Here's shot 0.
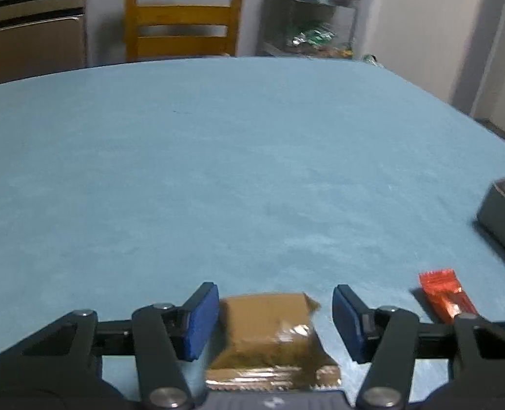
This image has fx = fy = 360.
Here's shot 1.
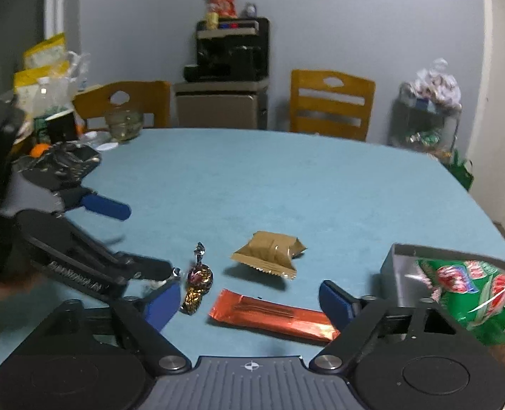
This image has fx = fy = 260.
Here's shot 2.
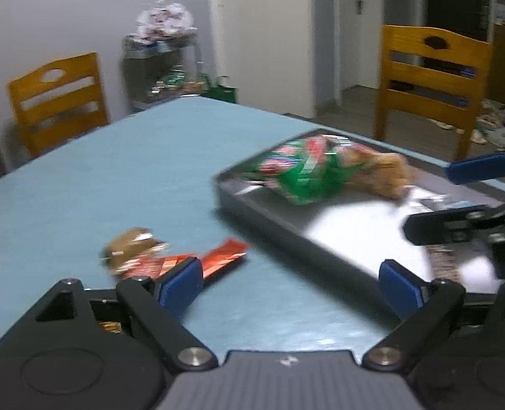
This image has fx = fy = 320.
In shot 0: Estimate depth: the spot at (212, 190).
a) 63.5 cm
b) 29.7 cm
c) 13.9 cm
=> b
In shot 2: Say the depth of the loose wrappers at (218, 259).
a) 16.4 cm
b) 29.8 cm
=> b
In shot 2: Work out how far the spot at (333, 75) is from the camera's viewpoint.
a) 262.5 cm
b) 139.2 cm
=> a
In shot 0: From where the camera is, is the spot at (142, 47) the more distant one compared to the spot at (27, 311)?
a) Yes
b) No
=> a
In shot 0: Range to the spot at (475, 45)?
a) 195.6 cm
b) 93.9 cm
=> a
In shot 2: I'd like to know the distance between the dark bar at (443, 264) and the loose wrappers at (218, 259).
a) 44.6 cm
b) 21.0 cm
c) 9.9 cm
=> b
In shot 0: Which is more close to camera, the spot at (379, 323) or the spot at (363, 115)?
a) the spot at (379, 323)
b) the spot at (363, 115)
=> a
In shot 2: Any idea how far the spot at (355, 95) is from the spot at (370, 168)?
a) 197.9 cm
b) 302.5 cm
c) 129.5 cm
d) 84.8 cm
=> b
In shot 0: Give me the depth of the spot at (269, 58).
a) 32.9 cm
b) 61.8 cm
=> b
